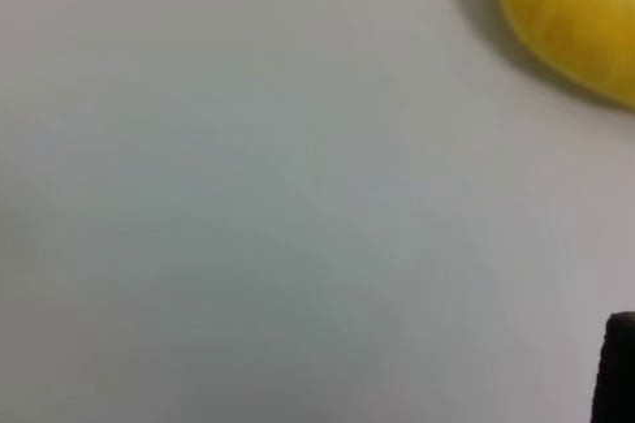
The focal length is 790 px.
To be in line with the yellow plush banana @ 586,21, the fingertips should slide 14.5 centimeters to the right.
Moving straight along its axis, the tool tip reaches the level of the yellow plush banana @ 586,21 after 24.6 centimeters.
